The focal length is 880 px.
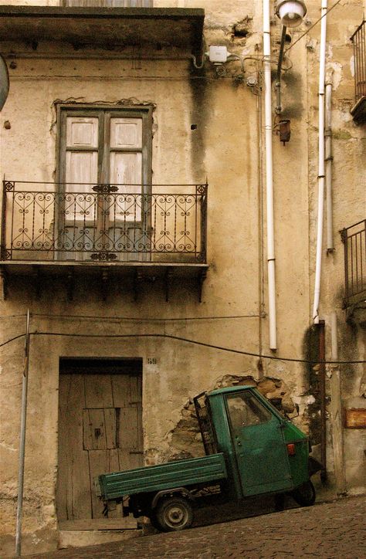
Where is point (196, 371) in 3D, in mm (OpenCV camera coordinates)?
(184, 1258, 12016)

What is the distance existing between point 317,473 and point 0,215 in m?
5.56

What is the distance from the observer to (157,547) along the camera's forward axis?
9227 mm

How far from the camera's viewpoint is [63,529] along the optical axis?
11.5m

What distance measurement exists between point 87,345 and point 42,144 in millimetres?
2922

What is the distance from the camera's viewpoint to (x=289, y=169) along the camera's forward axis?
41.1 feet

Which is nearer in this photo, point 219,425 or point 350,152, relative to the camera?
point 219,425

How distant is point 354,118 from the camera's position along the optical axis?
1274 cm

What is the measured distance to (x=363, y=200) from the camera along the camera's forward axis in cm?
1255

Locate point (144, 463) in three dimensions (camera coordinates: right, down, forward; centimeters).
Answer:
(-51, 246, 1177)

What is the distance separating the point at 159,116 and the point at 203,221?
178cm

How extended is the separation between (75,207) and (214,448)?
387cm

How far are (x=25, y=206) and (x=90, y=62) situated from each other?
2.35 metres

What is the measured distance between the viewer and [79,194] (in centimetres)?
1208

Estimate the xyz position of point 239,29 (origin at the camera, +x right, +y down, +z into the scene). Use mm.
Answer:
(832, -3660, 12914)

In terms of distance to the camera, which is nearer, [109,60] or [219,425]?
[219,425]

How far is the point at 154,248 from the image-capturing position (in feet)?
39.8

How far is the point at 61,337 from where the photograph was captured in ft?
39.4

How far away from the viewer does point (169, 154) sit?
12.5 metres

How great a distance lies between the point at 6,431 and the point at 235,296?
357 centimetres
